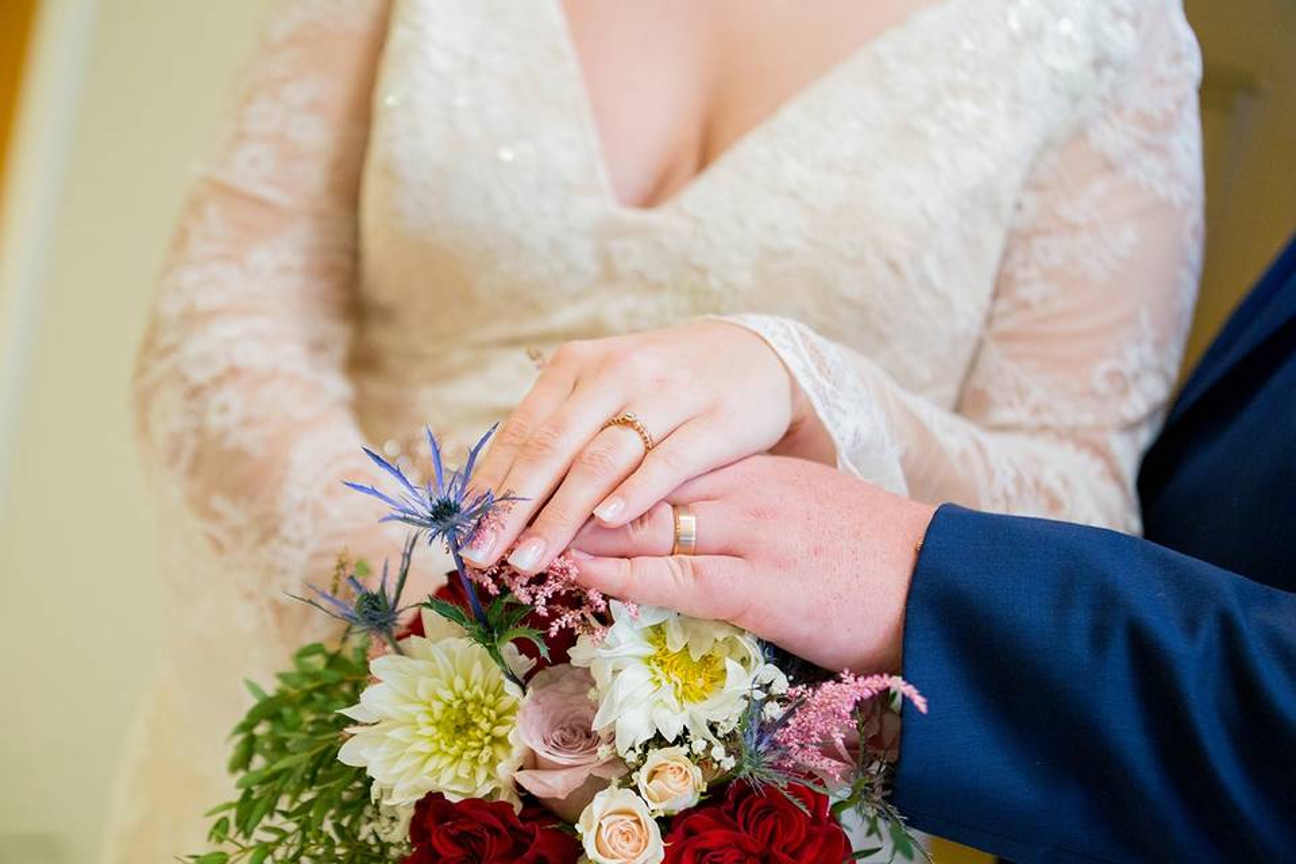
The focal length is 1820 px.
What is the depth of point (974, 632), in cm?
82.6
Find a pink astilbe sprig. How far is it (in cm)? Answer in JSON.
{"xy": [832, 720], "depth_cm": 77.7}
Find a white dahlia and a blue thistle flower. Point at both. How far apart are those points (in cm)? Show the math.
White dahlia: at (668, 675), depth: about 78.7 cm
Blue thistle flower: at (440, 505), depth: about 77.0 cm
Difference across the image: about 12.2 cm
Depth difference = 78.7 - 77.0 = 1.7 cm
Total distance = sqrt(difference across the image^2 + depth difference^2) = sqrt(12.2^2 + 1.7^2) = 12.3 cm
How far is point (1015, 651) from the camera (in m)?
0.82
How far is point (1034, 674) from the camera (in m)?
0.82
